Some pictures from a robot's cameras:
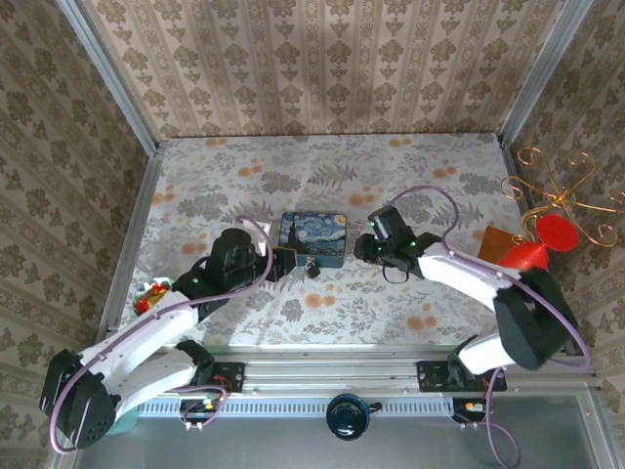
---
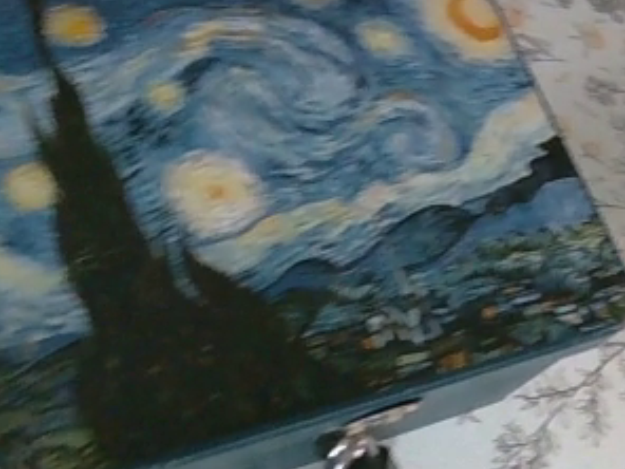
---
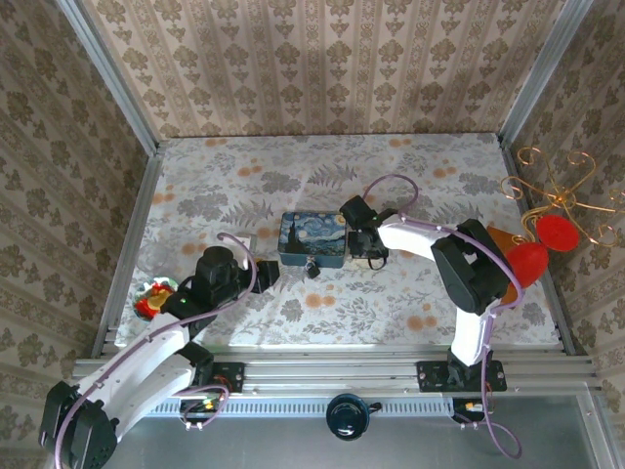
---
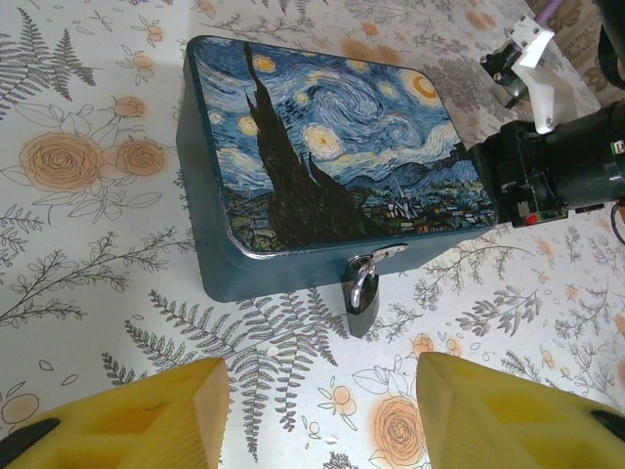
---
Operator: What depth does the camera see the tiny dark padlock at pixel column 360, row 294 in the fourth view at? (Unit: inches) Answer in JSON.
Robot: {"result_in": 8.6}
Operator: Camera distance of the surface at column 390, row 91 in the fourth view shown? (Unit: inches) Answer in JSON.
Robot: {"result_in": 9.7}
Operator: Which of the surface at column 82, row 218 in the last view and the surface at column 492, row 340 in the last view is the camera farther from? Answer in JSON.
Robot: {"result": "surface at column 492, row 340 in the last view"}
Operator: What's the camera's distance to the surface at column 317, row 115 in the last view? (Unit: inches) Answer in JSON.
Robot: {"result_in": 8.2}
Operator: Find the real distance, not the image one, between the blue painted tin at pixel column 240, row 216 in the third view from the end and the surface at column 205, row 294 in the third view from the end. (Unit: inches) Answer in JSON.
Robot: {"result_in": 0.9}
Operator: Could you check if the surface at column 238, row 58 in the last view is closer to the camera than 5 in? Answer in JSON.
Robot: {"result": false}
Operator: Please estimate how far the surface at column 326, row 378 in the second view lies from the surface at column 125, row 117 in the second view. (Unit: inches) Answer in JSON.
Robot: {"result_in": 3.1}
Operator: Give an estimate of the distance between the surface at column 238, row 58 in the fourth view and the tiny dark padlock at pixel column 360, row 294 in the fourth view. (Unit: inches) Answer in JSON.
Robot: {"result_in": 5.7}
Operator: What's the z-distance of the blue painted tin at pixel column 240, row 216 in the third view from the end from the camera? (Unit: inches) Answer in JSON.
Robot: {"result_in": 8.0}
